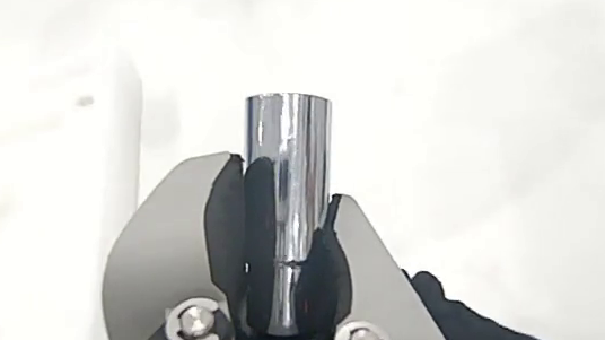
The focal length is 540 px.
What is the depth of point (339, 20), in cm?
44.6
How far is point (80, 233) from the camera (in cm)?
33.1
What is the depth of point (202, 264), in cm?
9.7
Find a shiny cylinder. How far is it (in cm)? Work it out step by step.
Location: (286, 177)
Edges: (287, 93), (287, 336)
Size in the image = 336 - 93 = 243 px
Physical size ≈ 5.3 cm
Distance from the camera = focal length · physical size / size in the image = 540 · 5.3 / 243 = 11.8 cm
